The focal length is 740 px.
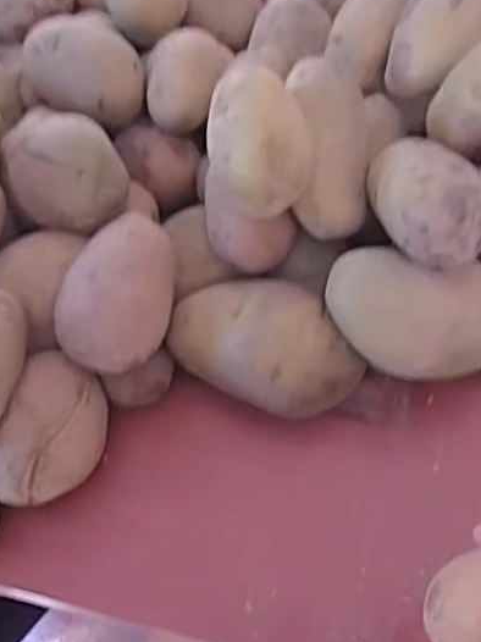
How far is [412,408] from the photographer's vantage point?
415 millimetres

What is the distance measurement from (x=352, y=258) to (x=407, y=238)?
0.031m

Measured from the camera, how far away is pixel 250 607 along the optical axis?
36.8 centimetres

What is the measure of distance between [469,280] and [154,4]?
0.285 m

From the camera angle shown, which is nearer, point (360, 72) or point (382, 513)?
point (382, 513)

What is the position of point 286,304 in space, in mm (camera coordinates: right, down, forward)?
(24, -8, 381)

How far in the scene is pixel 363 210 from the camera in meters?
0.387

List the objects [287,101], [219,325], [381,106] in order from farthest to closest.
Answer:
[381,106], [219,325], [287,101]

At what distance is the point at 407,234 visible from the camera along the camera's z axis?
340 millimetres

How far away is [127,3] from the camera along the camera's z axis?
0.499 m

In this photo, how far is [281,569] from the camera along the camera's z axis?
1.240 feet

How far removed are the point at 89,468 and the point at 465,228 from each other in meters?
0.222

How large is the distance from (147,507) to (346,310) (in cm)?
15.4

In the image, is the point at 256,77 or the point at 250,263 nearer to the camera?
the point at 256,77

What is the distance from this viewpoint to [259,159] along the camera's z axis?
1.107 ft

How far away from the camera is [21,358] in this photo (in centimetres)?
38.0

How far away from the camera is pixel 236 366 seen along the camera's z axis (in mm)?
383

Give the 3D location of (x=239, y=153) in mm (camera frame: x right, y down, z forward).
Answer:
(0, -72, 339)

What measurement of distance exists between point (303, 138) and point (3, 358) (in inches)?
6.97

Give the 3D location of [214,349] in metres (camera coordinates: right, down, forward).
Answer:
(-0.013, 0.016, 0.387)

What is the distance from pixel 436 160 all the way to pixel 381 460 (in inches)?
6.34

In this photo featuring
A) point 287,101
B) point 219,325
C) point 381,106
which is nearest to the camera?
point 287,101
